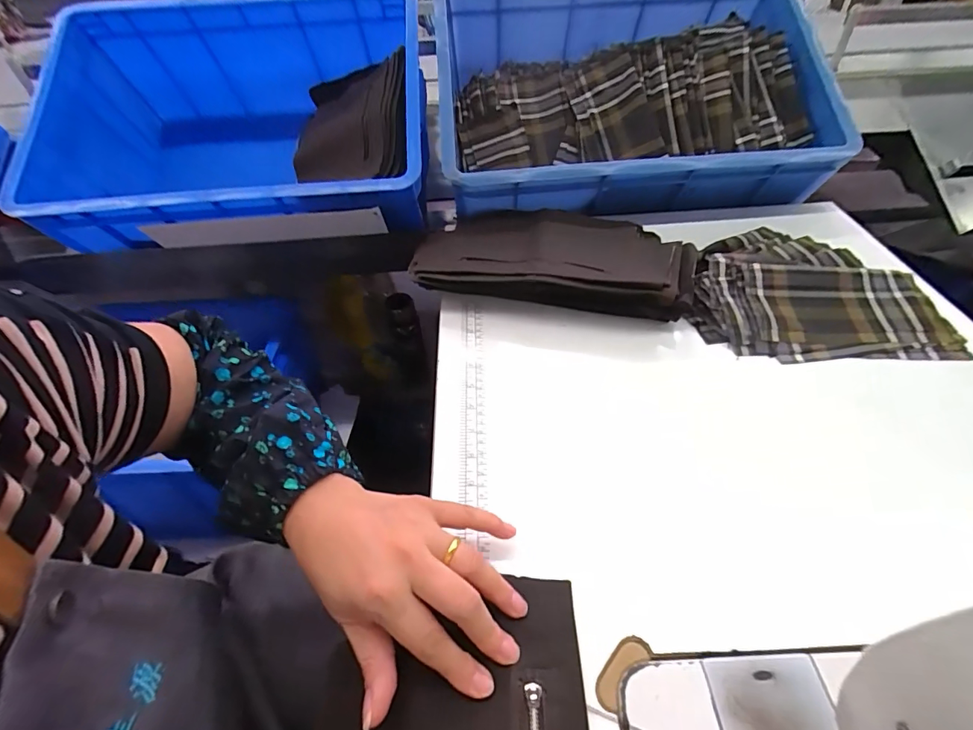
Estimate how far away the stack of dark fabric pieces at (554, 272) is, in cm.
54.5
